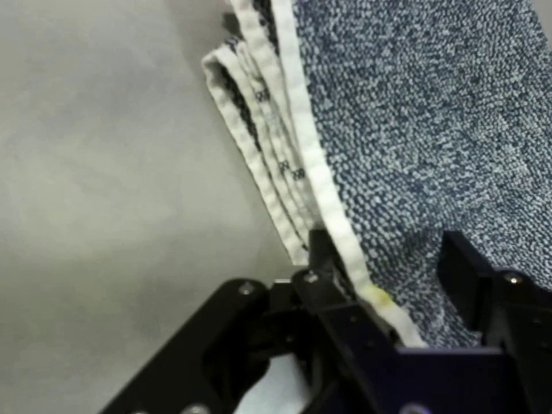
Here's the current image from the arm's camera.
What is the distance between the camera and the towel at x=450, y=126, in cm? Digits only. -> 18
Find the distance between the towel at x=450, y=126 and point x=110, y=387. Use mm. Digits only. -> 165
